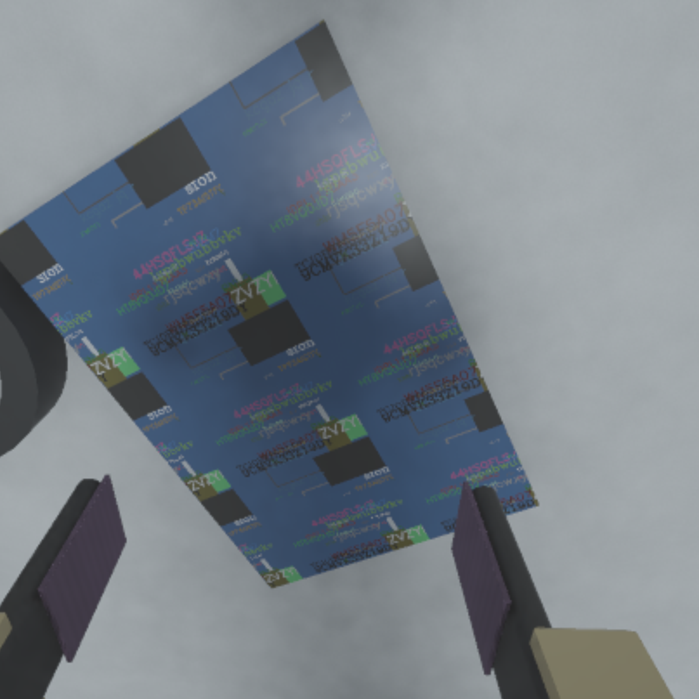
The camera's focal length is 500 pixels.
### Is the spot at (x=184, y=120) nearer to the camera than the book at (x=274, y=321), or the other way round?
spot at (x=184, y=120)

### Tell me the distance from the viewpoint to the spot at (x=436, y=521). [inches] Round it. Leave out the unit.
9

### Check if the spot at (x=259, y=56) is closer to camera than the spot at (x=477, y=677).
yes

